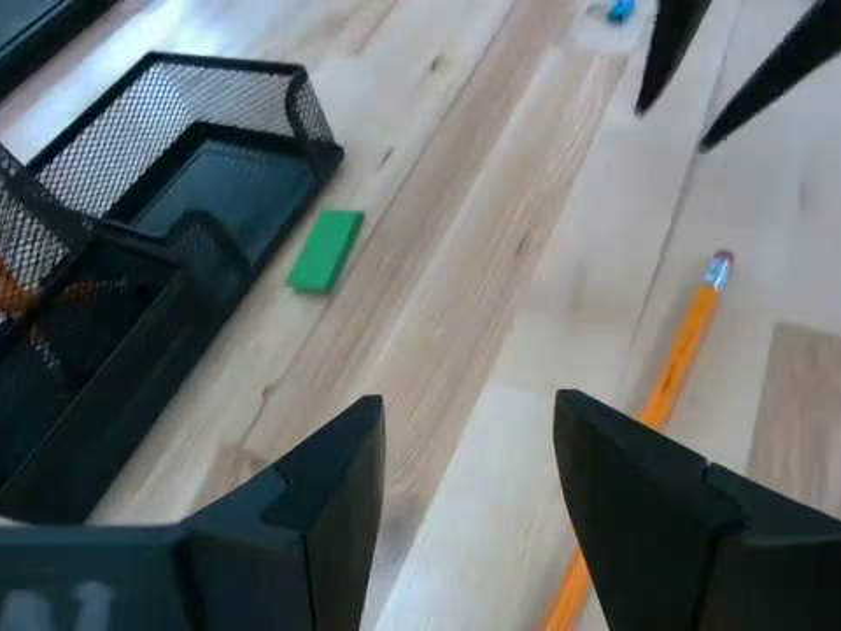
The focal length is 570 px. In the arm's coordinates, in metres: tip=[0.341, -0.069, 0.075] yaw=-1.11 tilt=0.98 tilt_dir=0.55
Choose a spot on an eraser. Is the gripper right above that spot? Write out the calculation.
Eraser: at (326, 249)
Spot straight below the gripper: (492, 539)
Error right in the picture: about -0.064 m
Error up in the picture: about 0.125 m
Picture right, in the arm's axes = (cos(yaw), sin(yaw)) = (cos(-1.11), sin(-1.11)) = (0.445, -0.896)
Picture up, in the arm's axes = (-sin(yaw), cos(yaw)) = (0.896, 0.445)
Move = error right * picture right + error up * picture up = -0.064 * (0.445, -0.896) + 0.125 * (0.896, 0.445) = (0.084, 0.113) m
Goal = tip + move = (0.341, -0.069) + (0.084, 0.113) = (0.425, 0.044) m
Length of the move = sqrt(0.084^2 + 0.113^2) = 0.141 m
Lined up (within 0.02 m)? 0.141 >= 0.02, so no
